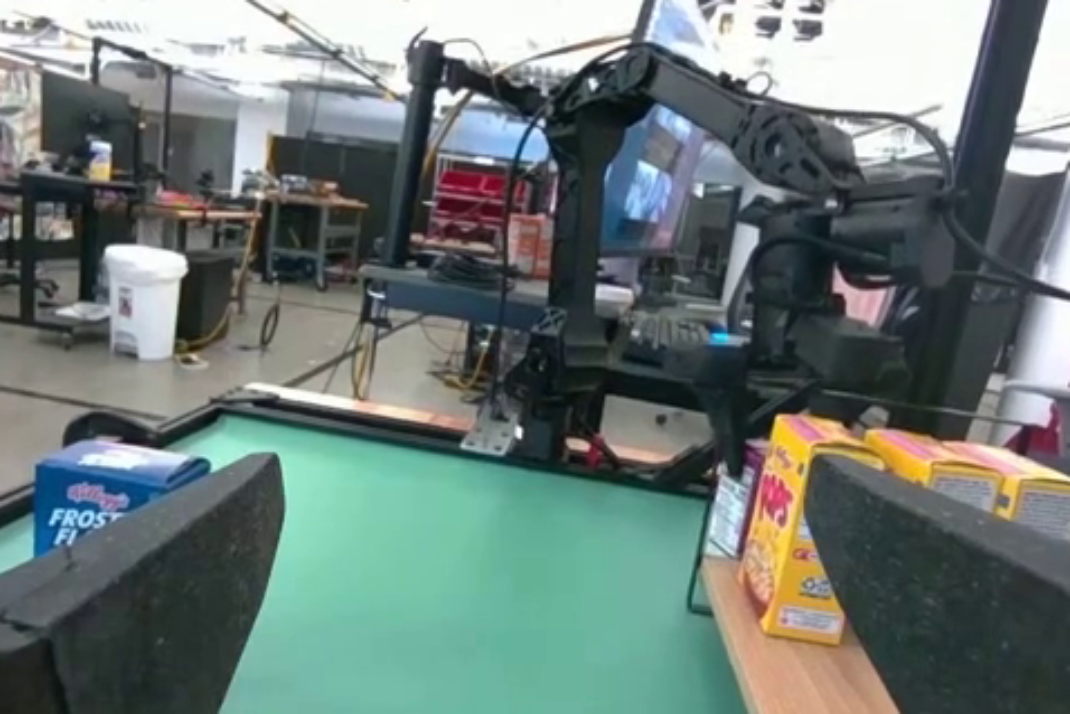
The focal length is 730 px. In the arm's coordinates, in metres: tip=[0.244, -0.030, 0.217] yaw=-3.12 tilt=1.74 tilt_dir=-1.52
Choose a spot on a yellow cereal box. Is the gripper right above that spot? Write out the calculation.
Yellow cereal box: at (1046, 500)
Where the gripper would land: below the image
Offset right in the image ≈ 0.321 m
Offset up in the image ≈ 0.285 m
Image right, in the arm's axes = (cos(yaw), sin(yaw)) = (cos(-3.12), sin(-3.12)) = (-1.000, -0.022)
Image up, in the arm's axes = (-sin(yaw), cos(yaw)) = (0.022, -1.000)
Move = offset right * image right + offset up * image up = 0.321 * (-1.000, -0.022) + 0.285 * (0.022, -1.000) = (-0.315, -0.292) m
Goal = tip + move = (0.244, -0.030) + (-0.315, -0.292) = (-0.071, -0.322) m
Length of the move = sqrt((-0.315)^2 + (-0.292)^2) = 0.430 m
Lined up (within 0.02 m)? 0.430 >= 0.02, so no
